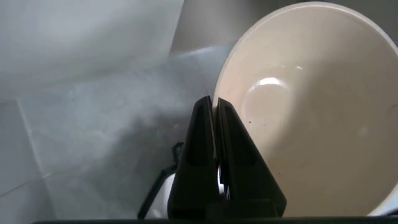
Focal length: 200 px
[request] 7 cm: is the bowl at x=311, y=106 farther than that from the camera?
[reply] yes
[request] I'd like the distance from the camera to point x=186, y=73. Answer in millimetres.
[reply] 696 mm or so.
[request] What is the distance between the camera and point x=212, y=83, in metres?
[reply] Close to 0.718 m.
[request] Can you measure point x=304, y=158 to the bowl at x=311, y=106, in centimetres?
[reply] 4.6 cm or so.
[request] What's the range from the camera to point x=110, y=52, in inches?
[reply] The camera is 14.3 in from point x=110, y=52.
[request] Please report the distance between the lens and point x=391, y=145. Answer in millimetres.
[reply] I'd say 139 mm.
